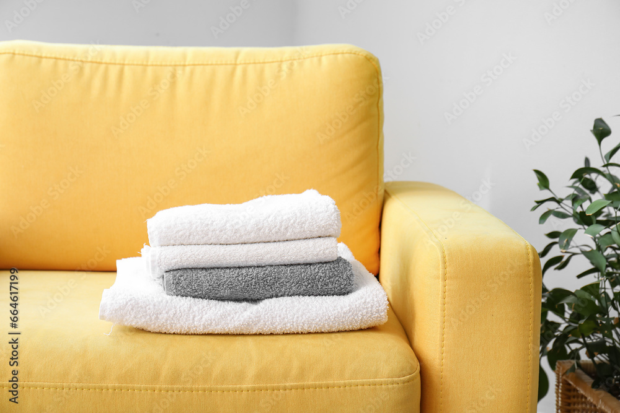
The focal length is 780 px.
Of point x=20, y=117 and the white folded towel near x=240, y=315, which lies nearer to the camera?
white folded towel near x=240, y=315

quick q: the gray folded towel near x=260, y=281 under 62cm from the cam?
No.

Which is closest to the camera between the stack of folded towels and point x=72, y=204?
stack of folded towels

